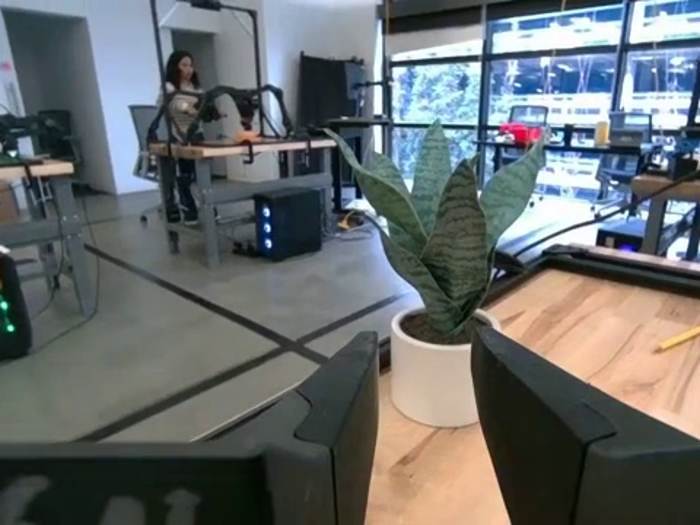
Q1. How much further along its pointing direction must the tool tip go to reach the level of the potted plant at (441, 292), in inches? Tell me briefly.
A1. Something like 9.8 inches.

Q2. Sideways move to line up with the potted plant at (441, 292), please. I need it in inches. Tell me briefly.
A2. 1.5 inches to the right, more or less.

